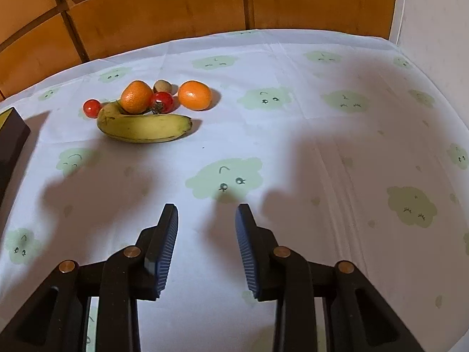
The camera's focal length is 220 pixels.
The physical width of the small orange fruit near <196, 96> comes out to 4.0 cm.
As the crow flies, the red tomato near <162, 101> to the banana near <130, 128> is 5.5 cm.
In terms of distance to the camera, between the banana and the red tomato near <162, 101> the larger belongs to the red tomato.
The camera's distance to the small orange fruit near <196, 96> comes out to 24.0 cm.
